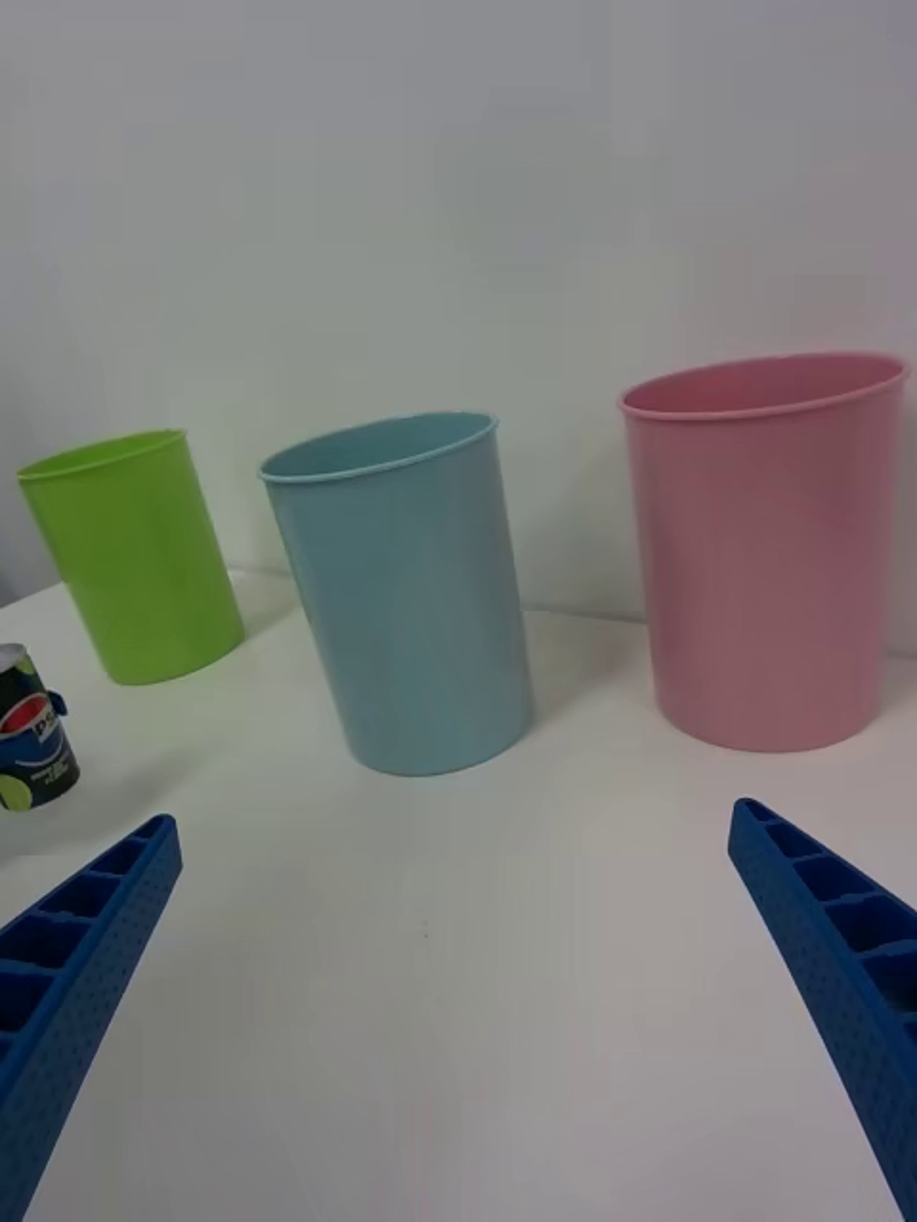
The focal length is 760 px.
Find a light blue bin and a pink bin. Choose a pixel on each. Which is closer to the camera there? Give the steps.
Light blue bin: pixel (411, 592), depth ≈ 45.2 cm
Pink bin: pixel (776, 554), depth ≈ 39.0 cm
Comparison: 39.0 < 45.2
Closer to the camera: pink bin
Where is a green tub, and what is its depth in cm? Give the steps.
Position in the image: (138, 554)
Edges: (66, 583), (215, 533)
Apparent size = sqrt((215 - 66)^2 + (583 - 533)^2) = 157 px
True size ≈ 14.6 cm
Depth = focal length * true size / apparent size = 760 * 14.6 / 157 = 70.7 cm
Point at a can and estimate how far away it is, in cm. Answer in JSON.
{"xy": [29, 736], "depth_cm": 55.9}
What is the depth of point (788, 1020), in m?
0.32
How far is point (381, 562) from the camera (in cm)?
44.1
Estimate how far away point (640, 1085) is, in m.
0.31
